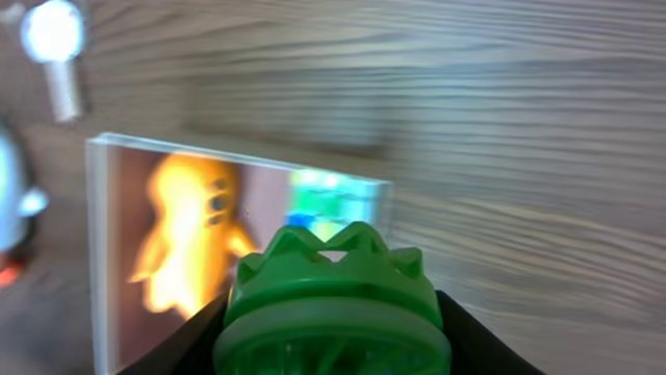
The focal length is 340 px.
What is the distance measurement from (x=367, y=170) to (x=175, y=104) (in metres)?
0.185

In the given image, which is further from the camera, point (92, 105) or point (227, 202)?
point (92, 105)

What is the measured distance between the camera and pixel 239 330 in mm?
67

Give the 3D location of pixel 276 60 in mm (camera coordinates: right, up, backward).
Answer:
(-45, 105, -283)

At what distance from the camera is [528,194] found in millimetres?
265

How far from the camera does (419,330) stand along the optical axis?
6.9 cm

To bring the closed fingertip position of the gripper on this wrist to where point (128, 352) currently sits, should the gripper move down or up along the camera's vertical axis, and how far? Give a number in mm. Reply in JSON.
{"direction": "down", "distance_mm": 105}

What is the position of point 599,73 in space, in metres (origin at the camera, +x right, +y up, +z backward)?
(0.194, 0.081, -0.241)

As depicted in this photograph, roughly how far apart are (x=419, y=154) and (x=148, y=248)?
23.1 cm

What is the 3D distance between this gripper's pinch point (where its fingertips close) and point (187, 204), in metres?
0.192

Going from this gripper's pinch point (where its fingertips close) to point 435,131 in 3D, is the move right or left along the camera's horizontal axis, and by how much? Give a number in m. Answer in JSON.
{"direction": "right", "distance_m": 0.084}

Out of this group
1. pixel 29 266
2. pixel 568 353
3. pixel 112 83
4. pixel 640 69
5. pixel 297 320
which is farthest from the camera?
pixel 29 266

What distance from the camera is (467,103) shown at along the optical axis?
0.856 ft

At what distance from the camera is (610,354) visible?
27.6 cm

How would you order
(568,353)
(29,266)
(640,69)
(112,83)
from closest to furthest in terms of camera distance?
(640,69)
(568,353)
(112,83)
(29,266)

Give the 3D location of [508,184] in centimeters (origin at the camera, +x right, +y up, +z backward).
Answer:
(14.1, 0.1, -26.7)

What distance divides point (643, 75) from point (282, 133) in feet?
0.887

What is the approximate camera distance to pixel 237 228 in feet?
0.960

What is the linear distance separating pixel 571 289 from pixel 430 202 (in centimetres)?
13.4

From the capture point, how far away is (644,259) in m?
0.258

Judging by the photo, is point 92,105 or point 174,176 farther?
point 92,105

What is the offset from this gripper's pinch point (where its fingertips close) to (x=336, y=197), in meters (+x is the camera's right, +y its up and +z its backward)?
(0.005, 0.027, -0.140)

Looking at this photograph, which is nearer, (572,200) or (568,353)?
(572,200)

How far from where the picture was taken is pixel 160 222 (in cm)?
26.5

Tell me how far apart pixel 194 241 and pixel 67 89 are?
8.25 inches

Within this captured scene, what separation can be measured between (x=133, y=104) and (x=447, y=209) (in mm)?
301

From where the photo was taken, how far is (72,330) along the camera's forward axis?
1.257 feet
